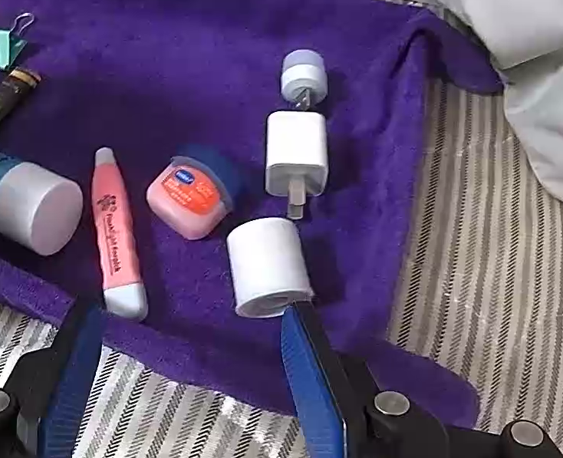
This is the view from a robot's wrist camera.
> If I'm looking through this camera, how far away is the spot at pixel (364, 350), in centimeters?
15.0 centimeters.
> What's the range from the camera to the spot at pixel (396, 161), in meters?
0.196 meters.
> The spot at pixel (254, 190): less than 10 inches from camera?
Yes.
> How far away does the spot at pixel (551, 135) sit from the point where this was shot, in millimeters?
202 millimeters.
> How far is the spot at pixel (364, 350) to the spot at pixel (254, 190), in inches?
3.8 inches.
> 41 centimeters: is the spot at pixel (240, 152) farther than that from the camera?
No.
